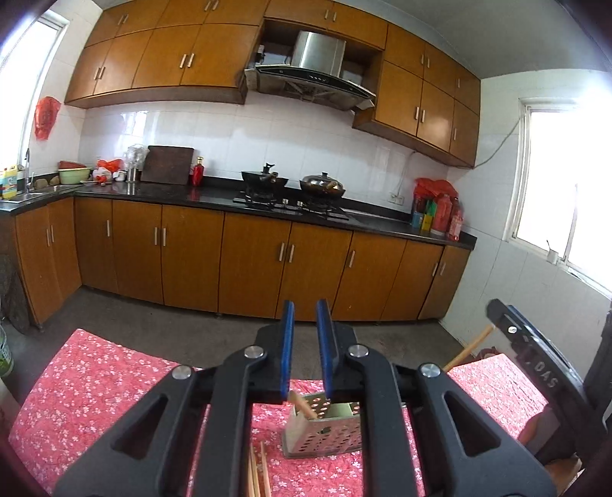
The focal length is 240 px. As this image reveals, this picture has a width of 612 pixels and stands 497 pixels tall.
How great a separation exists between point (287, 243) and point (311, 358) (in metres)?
0.696

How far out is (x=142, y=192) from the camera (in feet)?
3.853

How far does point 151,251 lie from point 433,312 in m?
2.208

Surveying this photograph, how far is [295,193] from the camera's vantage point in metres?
1.658

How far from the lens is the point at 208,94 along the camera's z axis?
4.221 feet

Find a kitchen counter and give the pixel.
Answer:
(214, 194)

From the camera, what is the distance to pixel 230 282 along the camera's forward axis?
1368 mm

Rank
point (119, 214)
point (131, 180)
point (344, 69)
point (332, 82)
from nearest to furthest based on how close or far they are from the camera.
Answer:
point (119, 214), point (332, 82), point (131, 180), point (344, 69)

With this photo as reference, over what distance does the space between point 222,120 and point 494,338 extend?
8.927ft

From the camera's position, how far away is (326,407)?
26.0 centimetres

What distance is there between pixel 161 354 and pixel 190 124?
1624 millimetres

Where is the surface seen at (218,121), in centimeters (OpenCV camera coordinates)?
(-66.2, -99.0, 152.8)

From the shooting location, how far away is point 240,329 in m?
1.406

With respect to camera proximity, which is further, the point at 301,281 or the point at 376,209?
the point at 376,209

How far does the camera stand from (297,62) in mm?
1218

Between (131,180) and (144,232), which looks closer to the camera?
(144,232)

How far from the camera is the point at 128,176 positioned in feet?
4.633

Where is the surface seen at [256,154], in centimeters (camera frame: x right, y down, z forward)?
(-37.2, -73.0, 167.0)
